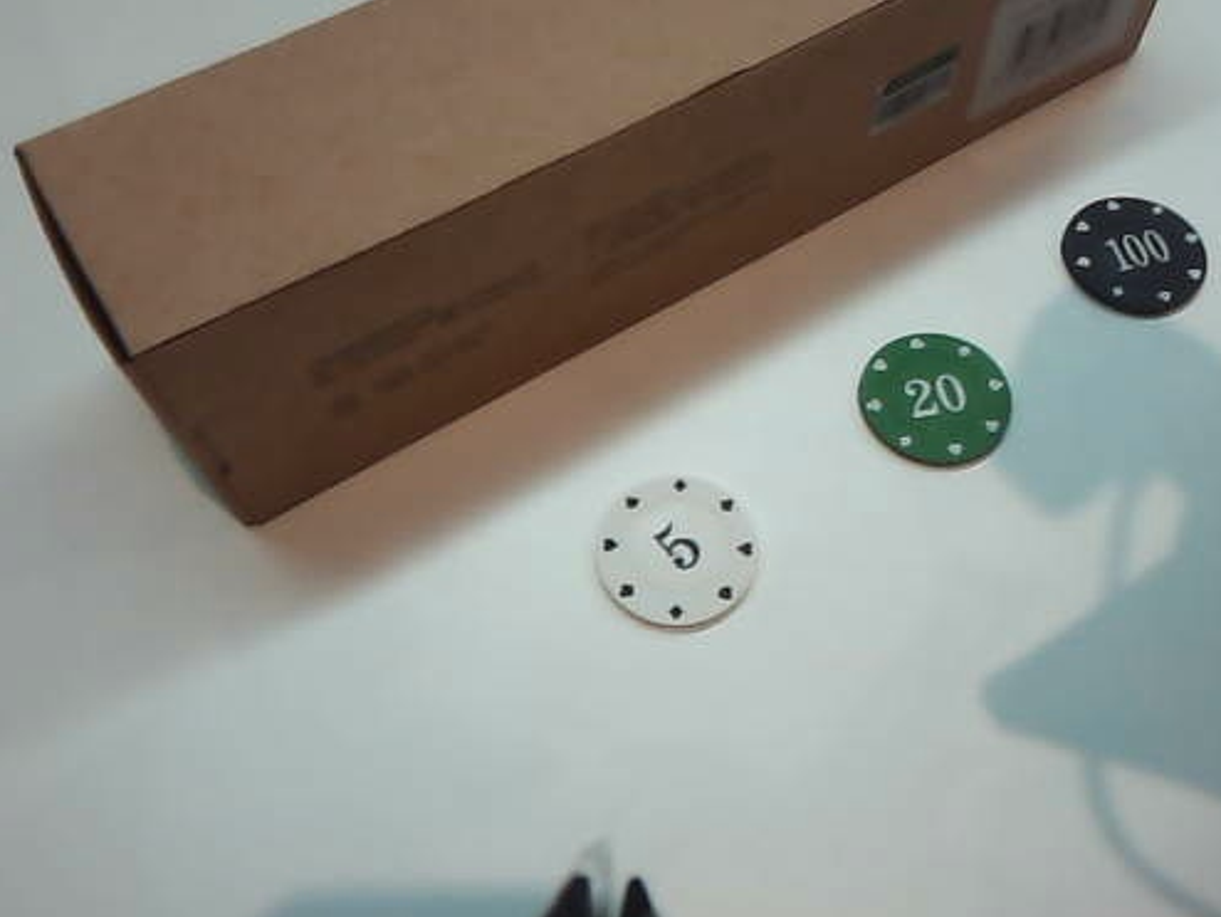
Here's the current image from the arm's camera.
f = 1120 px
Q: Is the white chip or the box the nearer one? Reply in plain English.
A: The box, I think.
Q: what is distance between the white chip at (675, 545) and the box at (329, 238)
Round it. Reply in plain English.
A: 10 cm or so.
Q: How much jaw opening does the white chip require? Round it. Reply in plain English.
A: Best guess: 4 cm.
